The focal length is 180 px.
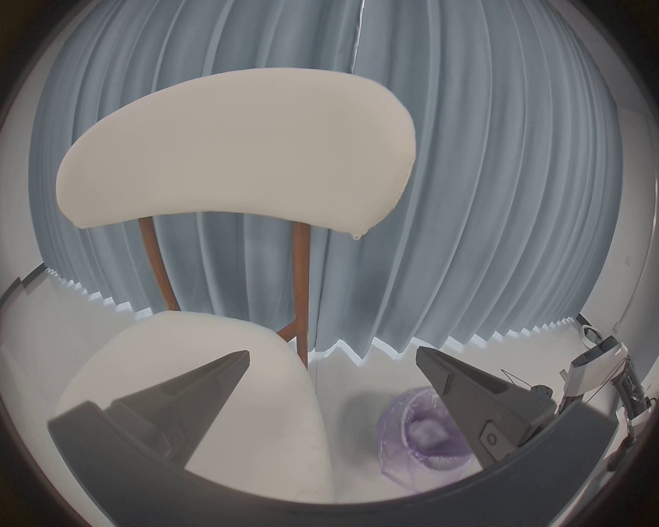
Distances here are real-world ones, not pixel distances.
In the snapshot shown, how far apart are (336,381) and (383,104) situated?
0.757 metres

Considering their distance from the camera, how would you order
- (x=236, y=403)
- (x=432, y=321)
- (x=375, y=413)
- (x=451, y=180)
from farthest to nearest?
(x=432, y=321), (x=375, y=413), (x=451, y=180), (x=236, y=403)

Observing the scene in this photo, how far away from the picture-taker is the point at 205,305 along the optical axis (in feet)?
2.229

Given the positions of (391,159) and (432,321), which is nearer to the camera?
(391,159)

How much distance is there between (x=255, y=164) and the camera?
17.3cm

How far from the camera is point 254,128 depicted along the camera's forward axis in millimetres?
152

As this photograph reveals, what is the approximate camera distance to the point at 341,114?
116 millimetres

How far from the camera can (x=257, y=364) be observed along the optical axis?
216 millimetres

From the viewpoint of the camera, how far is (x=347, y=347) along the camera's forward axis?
73.9cm

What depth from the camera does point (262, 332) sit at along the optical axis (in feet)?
0.884

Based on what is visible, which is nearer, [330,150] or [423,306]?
[330,150]

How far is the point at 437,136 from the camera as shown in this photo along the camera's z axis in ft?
1.309

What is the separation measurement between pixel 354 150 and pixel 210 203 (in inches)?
7.98

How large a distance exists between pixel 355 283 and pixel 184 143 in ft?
1.892

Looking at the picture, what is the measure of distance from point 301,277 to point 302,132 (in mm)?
208

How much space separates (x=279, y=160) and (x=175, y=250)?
1.966 feet

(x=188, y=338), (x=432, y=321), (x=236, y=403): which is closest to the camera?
(x=236, y=403)

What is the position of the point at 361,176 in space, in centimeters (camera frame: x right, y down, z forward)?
(2.5, -6.6, 12.6)

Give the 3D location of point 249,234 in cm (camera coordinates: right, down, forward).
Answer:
(-21.5, -7.8, 45.3)

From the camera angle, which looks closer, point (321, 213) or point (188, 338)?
point (321, 213)

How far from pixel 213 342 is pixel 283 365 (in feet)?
0.381

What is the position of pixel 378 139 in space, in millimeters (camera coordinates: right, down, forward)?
(35, -88, 108)

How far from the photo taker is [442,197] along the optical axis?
454mm
